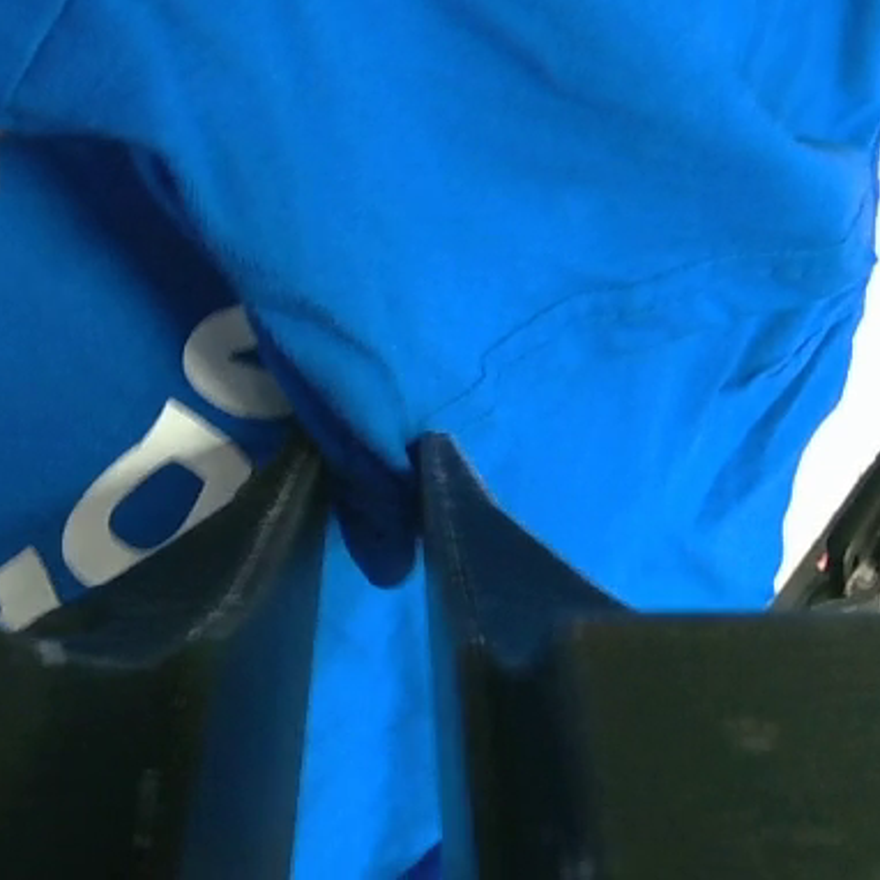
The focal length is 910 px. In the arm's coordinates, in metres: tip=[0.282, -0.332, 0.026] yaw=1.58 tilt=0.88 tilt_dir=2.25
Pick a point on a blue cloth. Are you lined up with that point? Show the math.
Blue cloth: at (501, 72)
Where the gripper would land, going straight down: (373, 451)
Offset right in the image ≈ 0.027 m
Offset up in the image ≈ 0.059 m
Image right, in the arm's axes = (cos(yaw), sin(yaw)) = (cos(1.58), sin(1.58)) = (-0.009, 1.000)
Image up, in the arm's axes = (-sin(yaw), cos(yaw)) = (-1.000, -0.009)
Move = offset right × image right + offset up × image up = 0.027 × (-0.009, 1.000) + 0.059 × (-1.000, -0.009) = (-0.059, 0.026) m
New position = tip + move = (0.282, -0.332) + (-0.059, 0.026) = (0.223, -0.306) m
Distance to move = √((-0.059)² + 0.026²) = 0.064 m
Lined up (within 0.02 m)? 0.064 ≥ 0.02, so no
